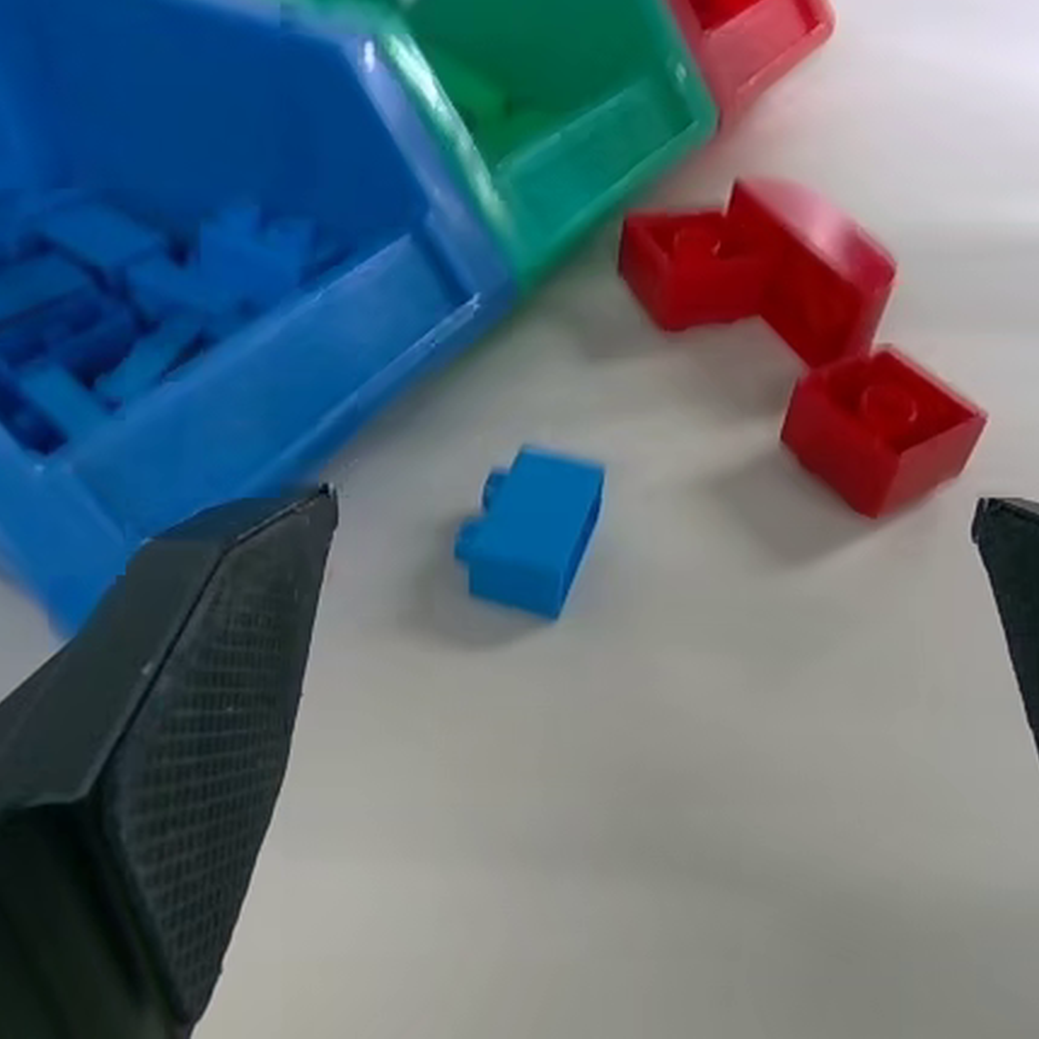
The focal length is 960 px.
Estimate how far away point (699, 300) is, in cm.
25.7
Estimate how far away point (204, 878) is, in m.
0.07
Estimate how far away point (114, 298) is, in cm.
22.9
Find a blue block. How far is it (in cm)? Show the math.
Pixel: (535, 532)
Edge pixels: (497, 603), (556, 455)
Size in the image = √((556 − 497)² + (603 − 455)²) = 159 px
Actual size ≈ 3.3 cm
Depth = focal length × actual size / size in the image = 960 × 3.3 / 159 = 19.9 cm
